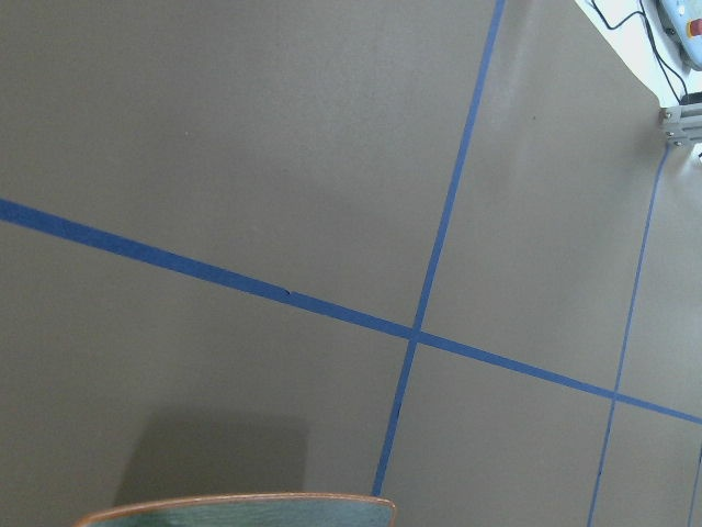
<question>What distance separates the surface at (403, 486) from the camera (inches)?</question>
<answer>around 17.4 in</answer>
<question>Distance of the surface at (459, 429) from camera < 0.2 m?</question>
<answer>nope</answer>
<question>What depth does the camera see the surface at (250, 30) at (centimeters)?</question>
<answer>around 32.8 cm</answer>
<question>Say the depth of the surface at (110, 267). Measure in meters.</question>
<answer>around 0.286 m</answer>
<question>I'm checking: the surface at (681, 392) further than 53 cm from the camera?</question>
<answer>yep</answer>
